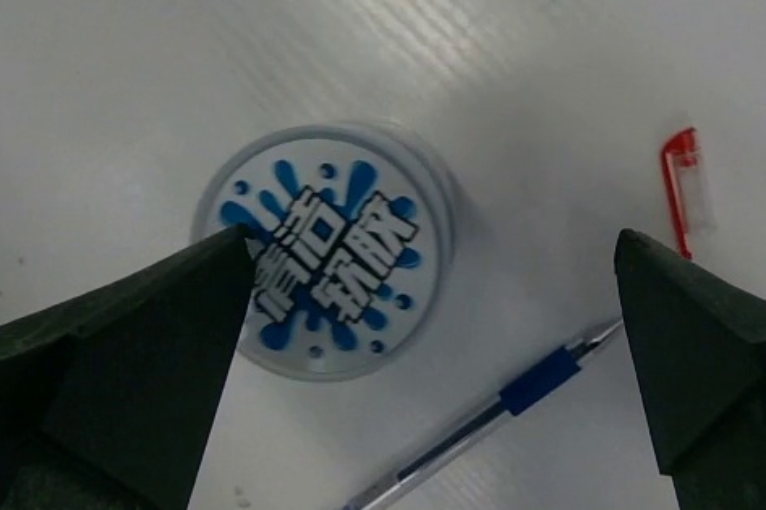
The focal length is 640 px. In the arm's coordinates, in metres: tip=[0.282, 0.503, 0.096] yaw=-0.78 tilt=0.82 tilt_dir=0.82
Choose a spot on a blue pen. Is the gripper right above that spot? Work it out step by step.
Blue pen: at (475, 436)
Going straight down, the gripper lands at: (432, 243)
Offset right in the picture: about 0.009 m
Offset up in the picture: about -0.082 m
Picture right, in the arm's axes = (cos(yaw), sin(yaw)) = (cos(-0.78), sin(-0.78)) = (0.711, -0.703)
Picture up, in the arm's axes = (-sin(yaw), cos(yaw)) = (0.703, 0.711)
Move = offset right * picture right + offset up * picture up = 0.009 * (0.711, -0.703) + (-0.082) * (0.703, 0.711) = (-0.051, -0.065) m
Goal = tip + move = (0.282, 0.503) + (-0.051, -0.065) = (0.231, 0.438) m
Distance to move = sqrt((-0.051)^2 + (-0.065)^2) = 0.083 m
Lined up (within 0.02 m)? 0.083 >= 0.02, so no
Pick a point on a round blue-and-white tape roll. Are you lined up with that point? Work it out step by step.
Round blue-and-white tape roll: at (331, 274)
Going straight down, the gripper lands at: (432, 243)
Offset right in the picture: about -0.025 m
Offset up in the picture: about -0.008 m
Picture right, in the arm's axes = (cos(yaw), sin(yaw)) = (cos(-0.78), sin(-0.78)) = (0.711, -0.703)
Picture up, in the arm's axes = (-sin(yaw), cos(yaw)) = (0.703, 0.711)
Move = offset right * picture right + offset up * picture up = -0.025 * (0.711, -0.703) + (-0.008) * (0.703, 0.711) = (-0.023, 0.012) m
Goal = tip + move = (0.282, 0.503) + (-0.023, 0.012) = (0.259, 0.515) m
Distance to move = sqrt((-0.023)^2 + 0.012^2) = 0.026 m
Lined up (within 0.02 m)? 0.026 >= 0.02, so no
